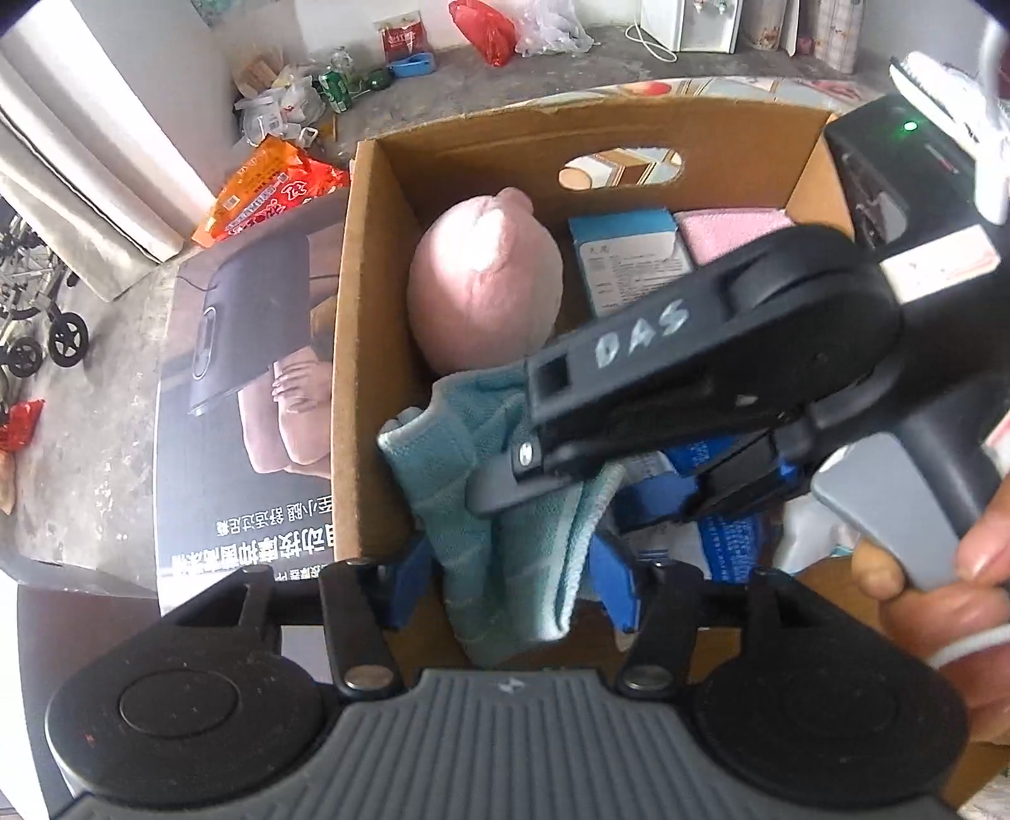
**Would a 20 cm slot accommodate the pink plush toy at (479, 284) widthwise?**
yes

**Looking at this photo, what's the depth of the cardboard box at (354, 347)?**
approximately 17.5 cm

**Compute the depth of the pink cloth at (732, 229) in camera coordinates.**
approximately 27.4 cm

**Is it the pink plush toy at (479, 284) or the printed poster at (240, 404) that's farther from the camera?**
the printed poster

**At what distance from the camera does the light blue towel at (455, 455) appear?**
approximately 17.9 cm

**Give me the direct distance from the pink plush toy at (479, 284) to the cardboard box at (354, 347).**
approximately 6.2 cm

